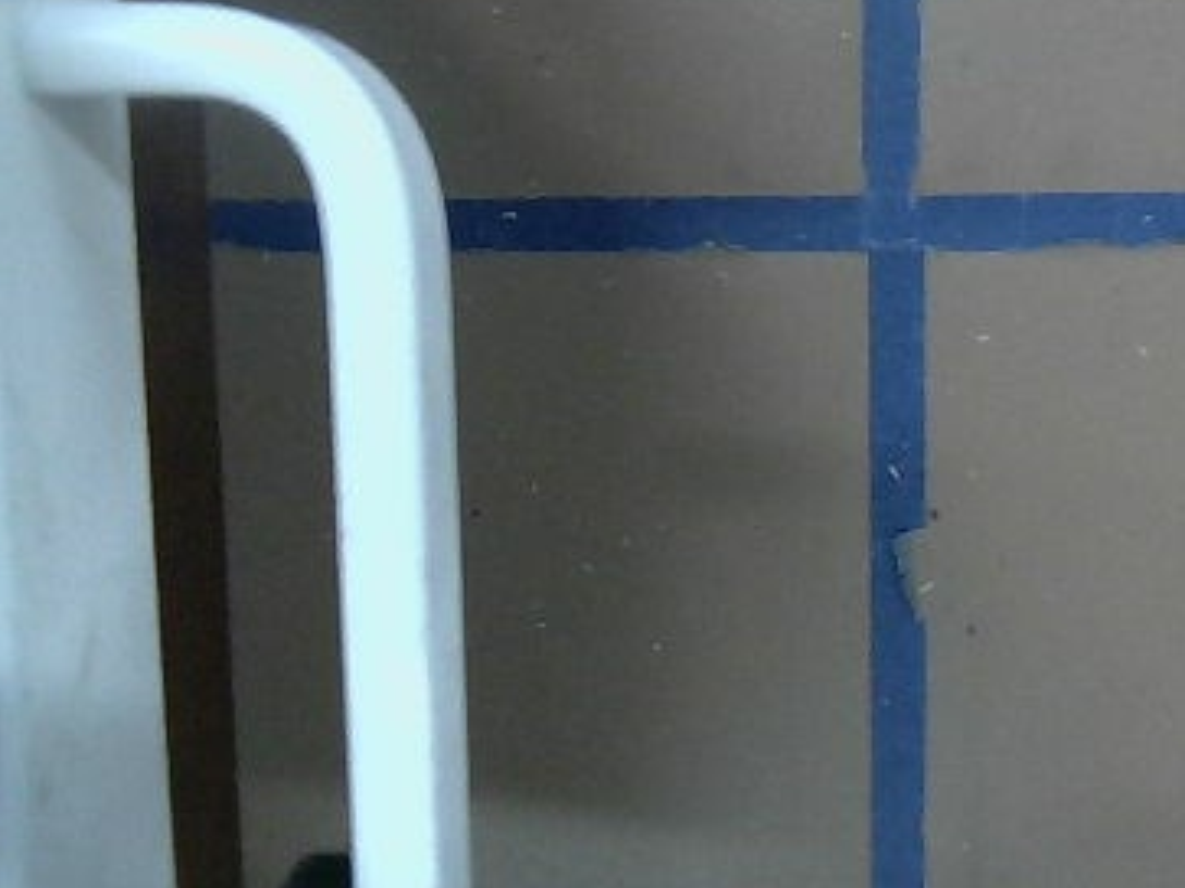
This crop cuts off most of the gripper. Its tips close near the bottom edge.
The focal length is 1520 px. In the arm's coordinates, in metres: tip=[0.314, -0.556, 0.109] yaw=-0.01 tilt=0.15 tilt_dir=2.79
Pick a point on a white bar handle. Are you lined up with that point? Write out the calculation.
White bar handle: pixel (44, 57)
Spot straight below the gripper: (896, 612)
Gap right in the image ≈ -0.067 m
Gap up in the image ≈ 0.084 m
Image right, in the arm's axes = (cos(yaw), sin(yaw)) = (cos(-0.01), sin(-0.01)) = (1.000, -0.010)
Image up, in the arm's axes = (-sin(yaw), cos(yaw)) = (0.010, 1.000)
Move = gap right × image right + gap up × image up = -0.067 × (1.000, -0.010) + 0.084 × (0.010, 1.000) = (-0.066, 0.085) m
Target = tip + move = (0.314, -0.556) + (-0.066, 0.085) = (0.248, -0.471) m
Distance to move = √((-0.066)² + 0.085²) = 0.108 m
Lined up (within 0.02 m)? 0.108 ≥ 0.02, so no
